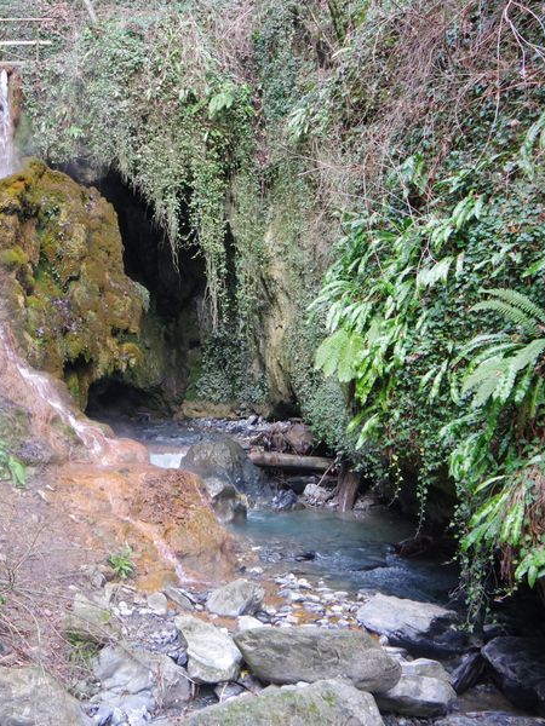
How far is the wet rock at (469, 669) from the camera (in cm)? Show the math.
Edges: (481, 654), (454, 690)
True size ~ 36.0 cm
Size in the image = sqrt((481 - 454)**2 + (690 - 654)**2) = 45 px
Focal length ~ 690 px
Depth = focal length * true size / size in the image = 690 * 36.0 / 45 = 552.0 cm
